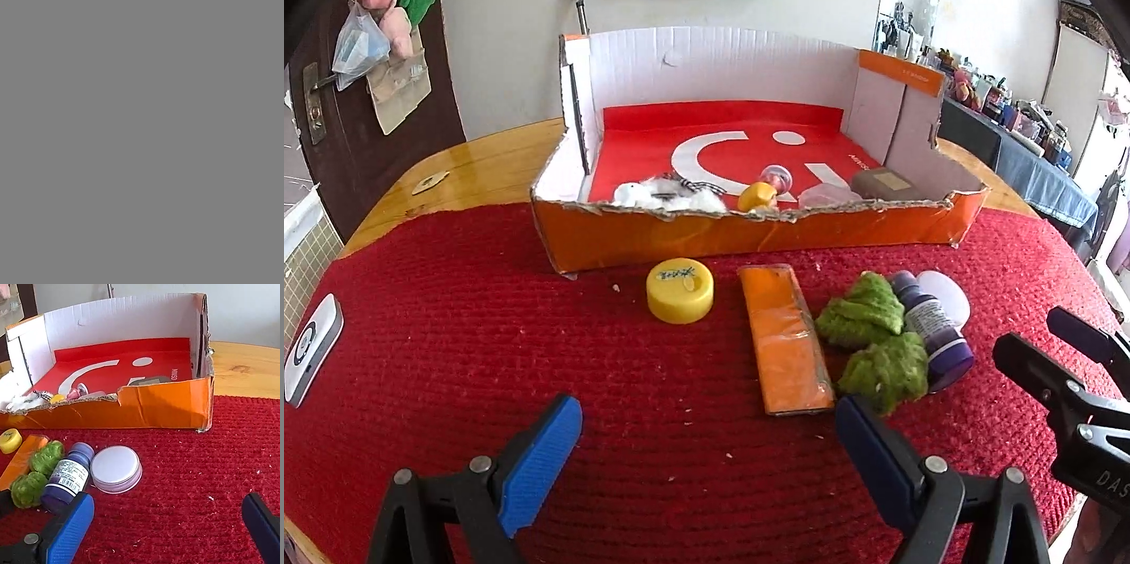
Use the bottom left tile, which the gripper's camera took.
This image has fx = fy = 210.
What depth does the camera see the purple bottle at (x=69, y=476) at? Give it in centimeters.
Approx. 13.0 centimeters
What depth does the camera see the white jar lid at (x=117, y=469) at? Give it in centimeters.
Approx. 14.9 centimeters
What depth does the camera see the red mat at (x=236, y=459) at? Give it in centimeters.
Approx. 16.7 centimeters
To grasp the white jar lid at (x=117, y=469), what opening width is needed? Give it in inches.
Approx. 1.5 inches
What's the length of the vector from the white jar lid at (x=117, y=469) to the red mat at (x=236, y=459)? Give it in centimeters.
Approx. 9.5 centimeters
